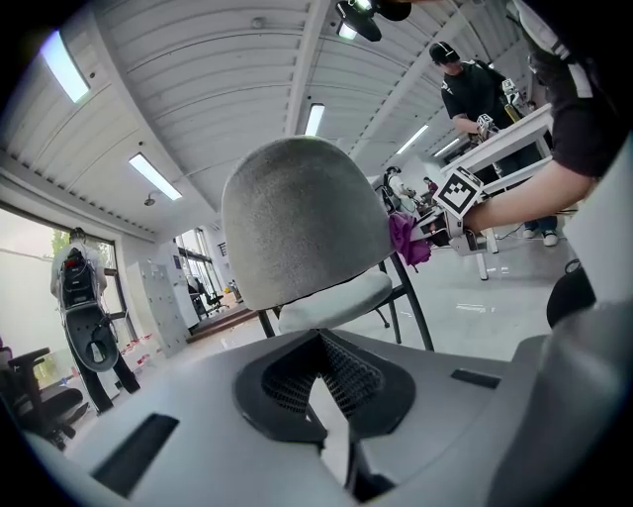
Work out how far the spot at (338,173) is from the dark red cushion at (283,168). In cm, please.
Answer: not found
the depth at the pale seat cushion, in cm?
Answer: 43.5
